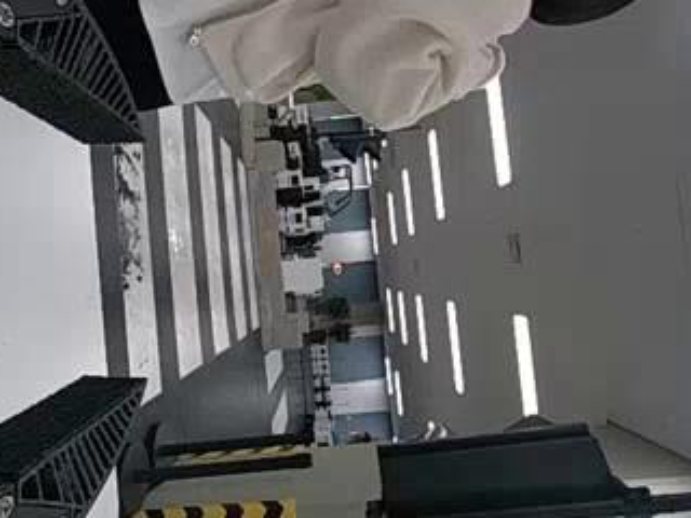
How far is the spot at pixel (305, 197) from me, looking through this camera? Roughly is fine. Tell me briefly.
984cm or so.
How far does the spot at pixel (145, 372) lie from the point of view of this shot? Roughly is fine. Tell me briefly.
Roughly 252cm.
Range to the spot at pixel (657, 236)? Roughly is fine. Tell me briefly.
Around 243cm.
